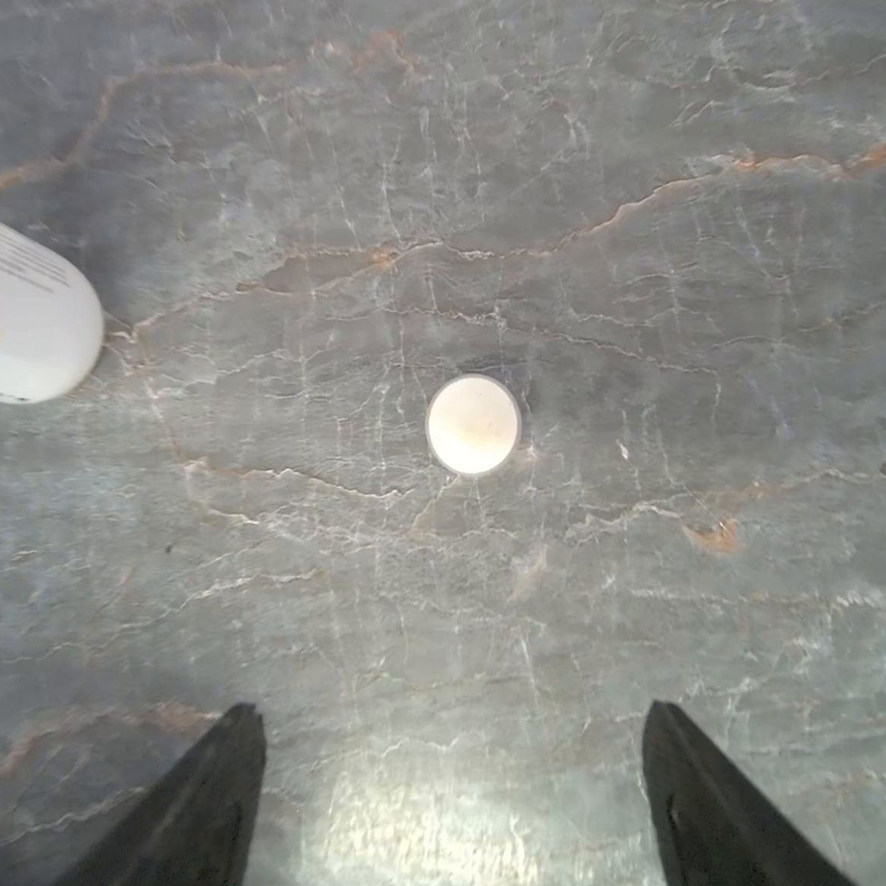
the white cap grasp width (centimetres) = 3.9
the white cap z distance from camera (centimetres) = 21.4
